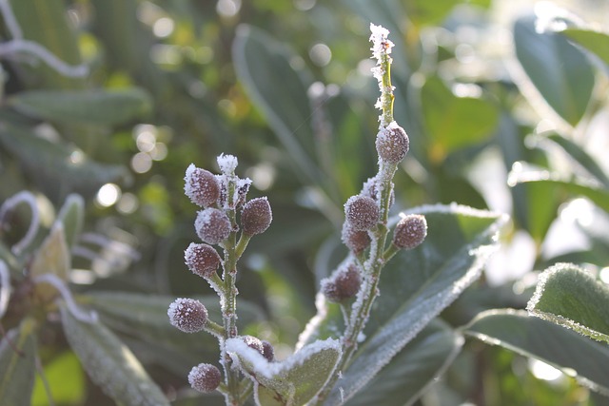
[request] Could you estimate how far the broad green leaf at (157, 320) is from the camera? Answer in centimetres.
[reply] 36.4 cm
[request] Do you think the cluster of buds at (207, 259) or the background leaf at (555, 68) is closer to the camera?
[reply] the cluster of buds
